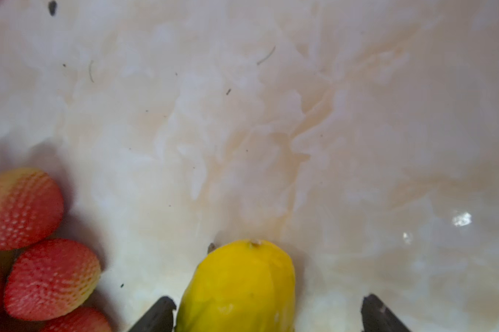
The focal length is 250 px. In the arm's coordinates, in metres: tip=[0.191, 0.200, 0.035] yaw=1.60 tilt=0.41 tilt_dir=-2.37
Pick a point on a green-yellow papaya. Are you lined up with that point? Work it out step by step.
Green-yellow papaya: pixel (236, 314)
Spot straight below the gripper: (263, 309)
Error right in the picture ≈ -0.006 m
Error up in the picture ≈ 0.005 m (measured in the arm's xy plane; from this camera angle, the point appears below the landing spot)
Picture right, in the arm's axes = (cos(yaw), sin(yaw)) = (cos(1.60), sin(1.60)) = (-0.029, 1.000)
Picture up, in the arm's axes = (-sin(yaw), cos(yaw)) = (-1.000, -0.029)
Move = error right × picture right + error up × picture up = -0.006 × (-0.029, 1.000) + 0.005 × (-1.000, -0.029) = (-0.005, -0.006) m
New position = tip + move = (0.191, 0.200) + (-0.005, -0.006) = (0.186, 0.194) m
Length of the move = √((-0.005)² + (-0.006)²) = 0.008 m
Lined up (within 0.02 m)? 0.008 < 0.02, so yes
